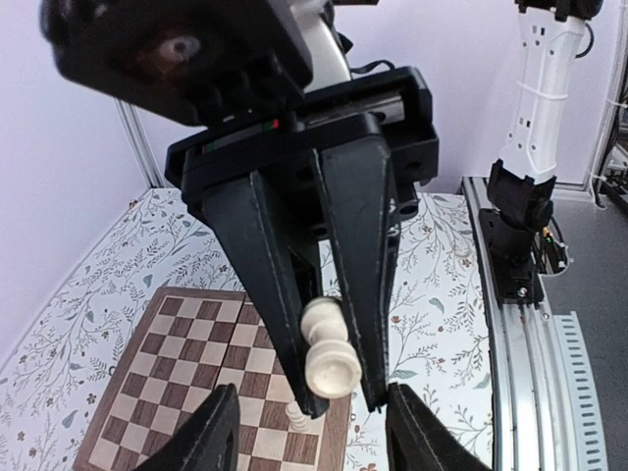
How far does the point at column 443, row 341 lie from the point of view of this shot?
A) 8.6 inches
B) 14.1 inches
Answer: B) 14.1 inches
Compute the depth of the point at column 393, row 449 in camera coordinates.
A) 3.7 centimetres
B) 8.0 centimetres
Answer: B) 8.0 centimetres
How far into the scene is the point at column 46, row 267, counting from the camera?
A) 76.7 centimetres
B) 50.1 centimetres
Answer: B) 50.1 centimetres
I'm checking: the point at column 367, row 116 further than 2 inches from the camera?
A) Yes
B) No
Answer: A) Yes
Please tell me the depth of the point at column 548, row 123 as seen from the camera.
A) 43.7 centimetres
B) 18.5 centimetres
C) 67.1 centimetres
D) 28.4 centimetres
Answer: D) 28.4 centimetres
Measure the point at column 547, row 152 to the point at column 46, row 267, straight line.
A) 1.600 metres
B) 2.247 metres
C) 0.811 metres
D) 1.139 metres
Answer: C) 0.811 metres
